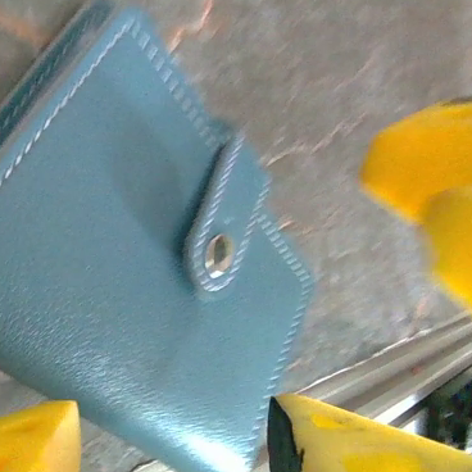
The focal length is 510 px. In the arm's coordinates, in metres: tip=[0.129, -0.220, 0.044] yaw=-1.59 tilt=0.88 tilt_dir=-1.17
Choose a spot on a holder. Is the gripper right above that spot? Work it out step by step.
Holder: pixel (96, 248)
Spot straight below the gripper: (111, 395)
Error right in the image ≈ -0.002 m
Error up in the image ≈ 0.032 m
Image right, in the arm's axes = (cos(yaw), sin(yaw)) = (cos(-1.59), sin(-1.59)) = (-0.019, -1.000)
Image up, in the arm's axes = (-sin(yaw), cos(yaw)) = (1.000, -0.019)
Move = error right * image right + error up * image up = -0.002 * (-0.019, -1.000) + 0.032 * (1.000, -0.019) = (0.032, 0.001) m
New position = tip + move = (0.129, -0.220) + (0.032, 0.001) = (0.161, -0.219) m
Distance to move = sqrt(0.032^2 + 0.001^2) = 0.032 m
Lined up (within 0.02 m)? 0.032 >= 0.02, so no
